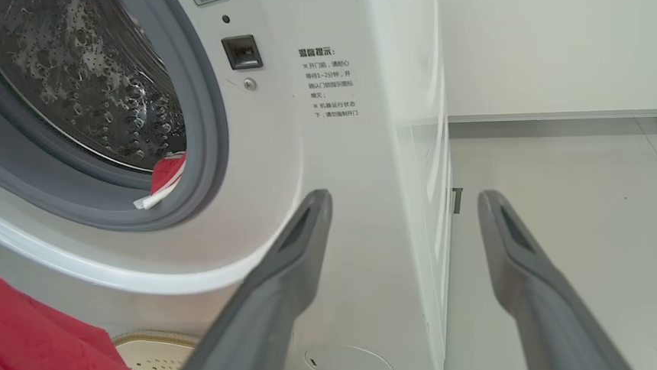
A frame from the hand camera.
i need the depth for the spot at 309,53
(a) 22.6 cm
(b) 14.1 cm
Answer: (a) 22.6 cm
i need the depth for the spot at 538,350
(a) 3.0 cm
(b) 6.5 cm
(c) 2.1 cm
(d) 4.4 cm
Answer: (b) 6.5 cm
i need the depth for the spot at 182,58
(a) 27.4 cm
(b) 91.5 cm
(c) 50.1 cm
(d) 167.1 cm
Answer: (a) 27.4 cm
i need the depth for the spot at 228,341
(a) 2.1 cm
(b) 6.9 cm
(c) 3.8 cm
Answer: (b) 6.9 cm
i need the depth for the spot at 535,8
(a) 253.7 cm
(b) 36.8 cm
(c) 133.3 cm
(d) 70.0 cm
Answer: (d) 70.0 cm
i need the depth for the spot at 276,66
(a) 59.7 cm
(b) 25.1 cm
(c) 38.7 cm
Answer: (b) 25.1 cm
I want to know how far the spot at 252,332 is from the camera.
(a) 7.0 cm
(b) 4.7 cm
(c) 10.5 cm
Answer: (a) 7.0 cm
